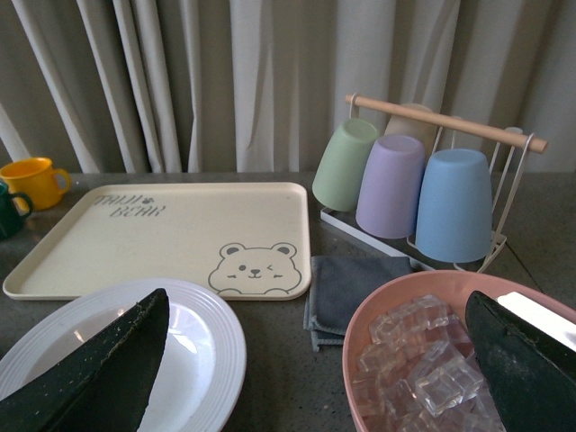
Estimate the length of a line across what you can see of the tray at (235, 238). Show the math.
Actual span ≈ 38.2 cm
Edges: (40, 241), (309, 241)
Span in the image = 309 - 40 = 269 px
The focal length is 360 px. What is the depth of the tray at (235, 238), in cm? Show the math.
Depth = focal length * actual span / span in the image = 360 * 38.2 / 269 = 51.1 cm
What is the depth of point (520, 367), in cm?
7.9
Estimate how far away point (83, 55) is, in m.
0.605
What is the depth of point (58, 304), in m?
0.416
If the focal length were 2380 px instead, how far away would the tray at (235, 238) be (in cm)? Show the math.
Depth = focal length * actual span / span in the image = 2380 * 38.2 / 269 = 338.0 cm
